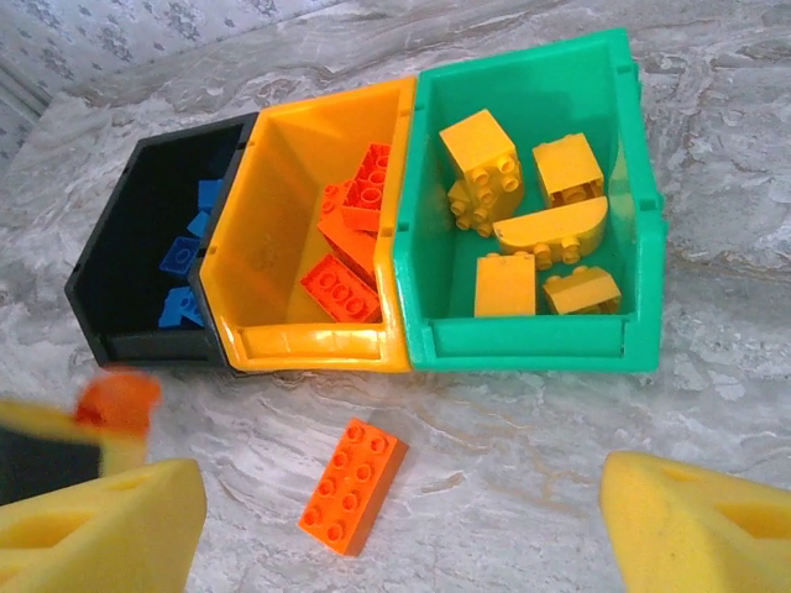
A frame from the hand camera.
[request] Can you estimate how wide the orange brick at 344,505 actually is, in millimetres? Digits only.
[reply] 35
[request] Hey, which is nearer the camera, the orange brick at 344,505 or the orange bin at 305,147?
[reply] orange brick
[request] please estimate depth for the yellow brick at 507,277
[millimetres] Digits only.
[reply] 263
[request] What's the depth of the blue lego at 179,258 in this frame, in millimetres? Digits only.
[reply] 390
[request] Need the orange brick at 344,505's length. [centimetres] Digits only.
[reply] 6.2
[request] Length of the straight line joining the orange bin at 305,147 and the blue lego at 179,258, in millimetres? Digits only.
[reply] 138
